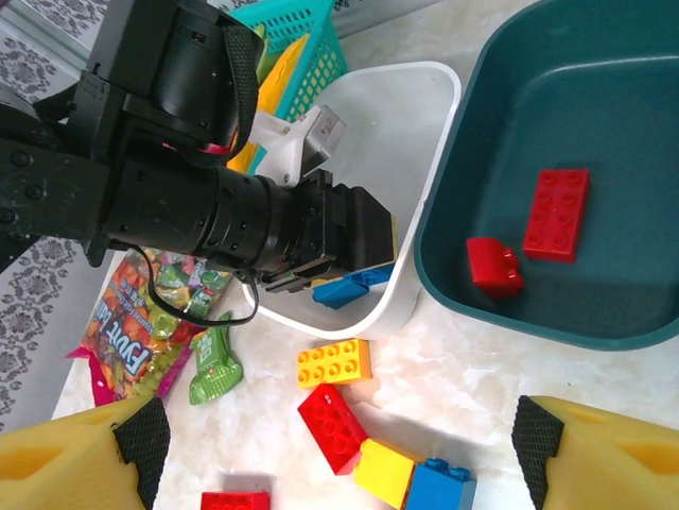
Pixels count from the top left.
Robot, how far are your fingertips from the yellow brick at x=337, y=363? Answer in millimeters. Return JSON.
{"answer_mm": 260}
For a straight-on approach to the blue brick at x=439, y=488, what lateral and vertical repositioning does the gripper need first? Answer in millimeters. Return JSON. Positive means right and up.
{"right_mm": 63, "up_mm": -170}
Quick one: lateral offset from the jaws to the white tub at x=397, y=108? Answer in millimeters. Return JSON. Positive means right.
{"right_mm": 59}
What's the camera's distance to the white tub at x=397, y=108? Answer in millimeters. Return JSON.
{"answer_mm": 416}
